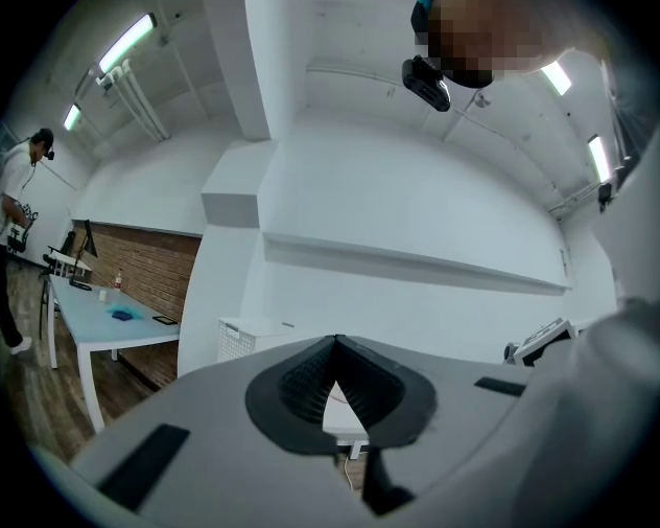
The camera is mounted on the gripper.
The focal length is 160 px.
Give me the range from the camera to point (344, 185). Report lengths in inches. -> Its depth is about 40.5 inches.
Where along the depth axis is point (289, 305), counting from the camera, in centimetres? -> Point (289, 305) sits about 96.8 centimetres away.
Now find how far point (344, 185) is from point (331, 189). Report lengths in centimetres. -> Just about 9.9 centimetres.
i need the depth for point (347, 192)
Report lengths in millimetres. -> I'd say 1015 millimetres.
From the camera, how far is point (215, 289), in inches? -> 30.8 inches.
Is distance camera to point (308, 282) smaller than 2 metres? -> yep
